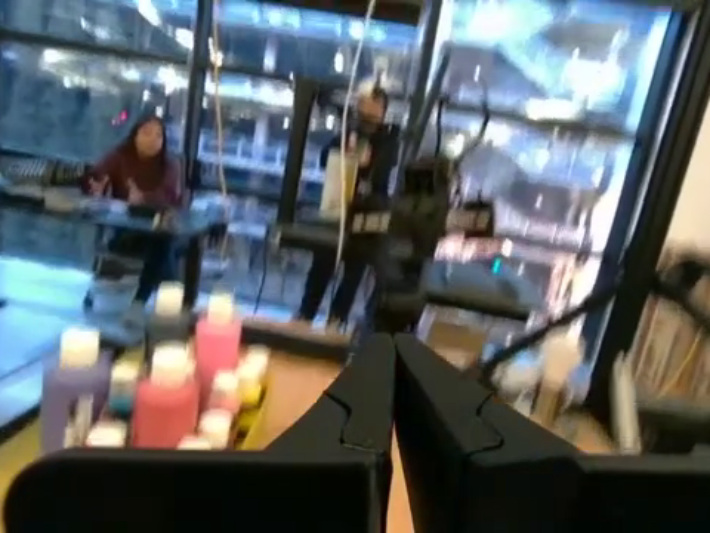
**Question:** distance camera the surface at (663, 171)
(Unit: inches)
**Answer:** 27.7

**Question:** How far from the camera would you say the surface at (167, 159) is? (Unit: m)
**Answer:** 2.901

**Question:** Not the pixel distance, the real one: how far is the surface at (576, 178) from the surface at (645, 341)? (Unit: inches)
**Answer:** 50.4

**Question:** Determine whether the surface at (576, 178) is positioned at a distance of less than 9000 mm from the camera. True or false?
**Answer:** true

